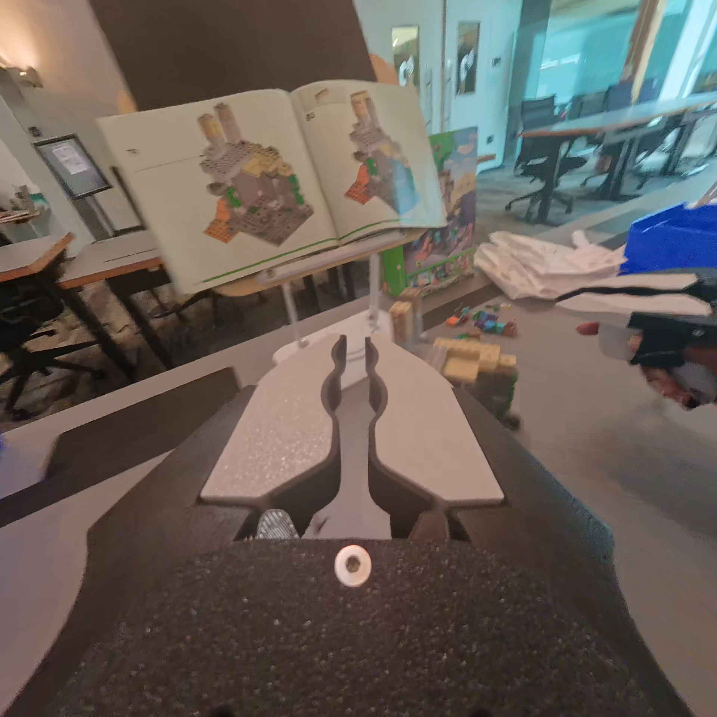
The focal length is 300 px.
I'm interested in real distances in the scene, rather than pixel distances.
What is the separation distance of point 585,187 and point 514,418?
4.901m

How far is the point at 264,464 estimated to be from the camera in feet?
0.228

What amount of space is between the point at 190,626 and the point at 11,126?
5.068 meters

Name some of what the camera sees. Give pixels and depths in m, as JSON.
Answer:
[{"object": "brick model", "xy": [481, 365], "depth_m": 0.290}]

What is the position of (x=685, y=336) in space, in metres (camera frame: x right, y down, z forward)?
(0.238, -0.016, 0.218)

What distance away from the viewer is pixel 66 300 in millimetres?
1481

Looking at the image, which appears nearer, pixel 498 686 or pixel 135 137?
pixel 498 686

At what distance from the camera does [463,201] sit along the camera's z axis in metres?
0.573

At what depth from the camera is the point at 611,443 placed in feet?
1.015

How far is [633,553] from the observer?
0.235 meters

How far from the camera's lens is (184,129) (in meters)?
0.310

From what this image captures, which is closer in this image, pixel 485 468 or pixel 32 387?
pixel 485 468

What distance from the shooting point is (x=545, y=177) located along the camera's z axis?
9.632 ft

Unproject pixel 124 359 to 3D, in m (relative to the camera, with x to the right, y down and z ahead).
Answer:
(-1.381, 0.006, 1.779)

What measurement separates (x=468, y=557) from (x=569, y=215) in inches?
157.94

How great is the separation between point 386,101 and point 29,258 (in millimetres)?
1668

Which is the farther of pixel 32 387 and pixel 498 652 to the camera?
pixel 32 387

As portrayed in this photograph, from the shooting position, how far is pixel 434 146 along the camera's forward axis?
498mm
